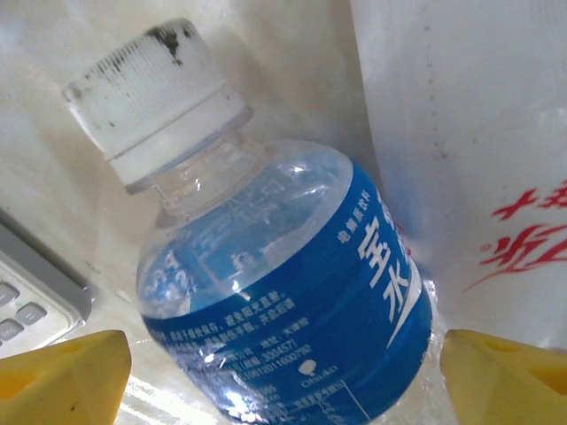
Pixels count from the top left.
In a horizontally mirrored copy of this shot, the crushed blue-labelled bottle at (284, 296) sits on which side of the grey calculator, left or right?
Left

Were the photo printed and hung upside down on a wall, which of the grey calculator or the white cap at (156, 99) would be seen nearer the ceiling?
The grey calculator

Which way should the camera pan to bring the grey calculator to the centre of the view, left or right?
Left

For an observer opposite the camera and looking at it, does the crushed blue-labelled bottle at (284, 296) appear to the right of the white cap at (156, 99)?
No

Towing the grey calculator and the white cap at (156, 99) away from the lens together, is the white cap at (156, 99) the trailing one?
Yes

